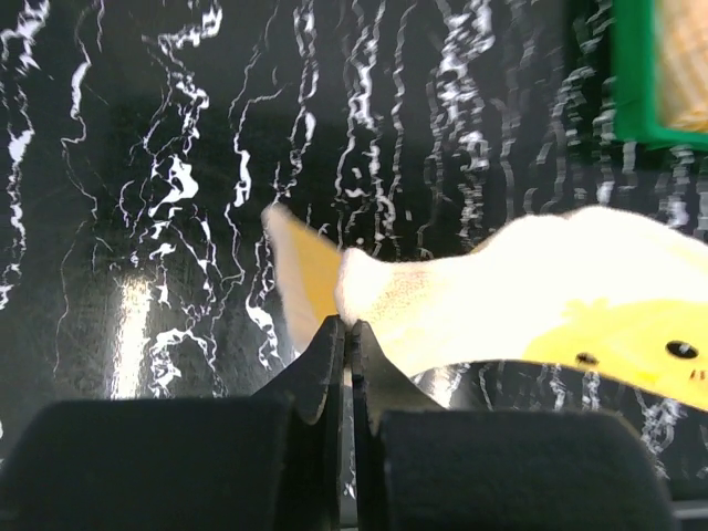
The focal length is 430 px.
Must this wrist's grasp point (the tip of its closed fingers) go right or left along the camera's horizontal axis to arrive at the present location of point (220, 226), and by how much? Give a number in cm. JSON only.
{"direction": "left", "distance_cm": 12.1}

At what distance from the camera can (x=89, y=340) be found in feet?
1.19

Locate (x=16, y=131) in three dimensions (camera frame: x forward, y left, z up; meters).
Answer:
(0.345, 0.275, 0.112)

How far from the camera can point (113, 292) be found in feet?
1.20

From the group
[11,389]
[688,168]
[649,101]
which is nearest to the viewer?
[11,389]

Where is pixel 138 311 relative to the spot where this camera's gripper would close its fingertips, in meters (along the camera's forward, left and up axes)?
(0.224, 0.187, -0.017)

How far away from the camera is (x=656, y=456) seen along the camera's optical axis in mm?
557

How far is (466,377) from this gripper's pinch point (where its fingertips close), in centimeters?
35.8

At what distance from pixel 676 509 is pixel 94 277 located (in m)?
0.74

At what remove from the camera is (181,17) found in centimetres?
38.2

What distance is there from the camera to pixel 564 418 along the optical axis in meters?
0.03

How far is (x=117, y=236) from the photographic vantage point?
0.37 meters

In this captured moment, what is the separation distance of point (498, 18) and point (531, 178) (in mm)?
184

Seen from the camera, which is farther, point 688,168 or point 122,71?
point 688,168

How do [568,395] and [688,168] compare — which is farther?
[688,168]

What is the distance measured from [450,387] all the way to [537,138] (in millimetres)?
301

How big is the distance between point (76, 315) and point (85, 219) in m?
0.08

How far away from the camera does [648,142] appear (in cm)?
51.6

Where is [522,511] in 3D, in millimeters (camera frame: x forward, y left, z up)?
(29, -11, -17)

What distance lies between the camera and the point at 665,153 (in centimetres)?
55.7

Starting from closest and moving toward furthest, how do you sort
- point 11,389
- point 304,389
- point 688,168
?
point 304,389 → point 11,389 → point 688,168

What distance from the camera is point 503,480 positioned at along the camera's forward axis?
0.099 feet

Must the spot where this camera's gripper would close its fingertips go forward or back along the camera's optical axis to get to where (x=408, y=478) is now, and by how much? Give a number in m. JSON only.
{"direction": "back", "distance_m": 0.117}

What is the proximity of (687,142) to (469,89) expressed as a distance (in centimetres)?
26.4

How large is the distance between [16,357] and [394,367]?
0.38 metres

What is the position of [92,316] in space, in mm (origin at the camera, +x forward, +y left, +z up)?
(362, 223, -40)

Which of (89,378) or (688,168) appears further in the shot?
(688,168)
